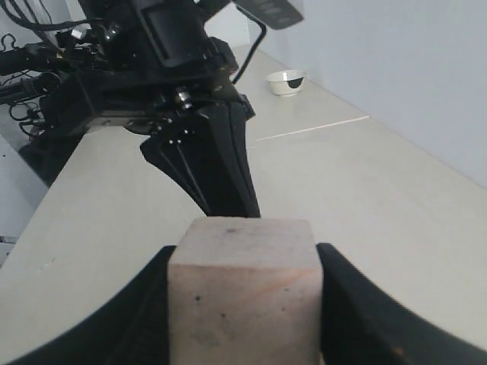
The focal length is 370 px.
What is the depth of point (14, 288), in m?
0.503
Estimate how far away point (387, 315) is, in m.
0.071
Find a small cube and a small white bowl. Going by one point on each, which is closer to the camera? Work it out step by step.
Small cube: pixel (242, 293), depth ≈ 8.9 cm
Small white bowl: pixel (286, 80), depth ≈ 107.8 cm
Depths: 8.9 < 107.8
Closer to the camera: small cube
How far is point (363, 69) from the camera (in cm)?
84.0
